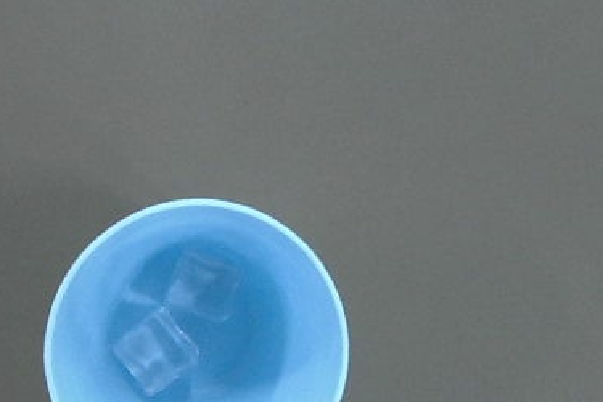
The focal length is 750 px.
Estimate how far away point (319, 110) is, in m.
0.280
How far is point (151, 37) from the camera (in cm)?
27.5
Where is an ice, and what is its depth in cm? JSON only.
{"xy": [158, 354], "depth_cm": 26.2}
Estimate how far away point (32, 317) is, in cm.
26.5
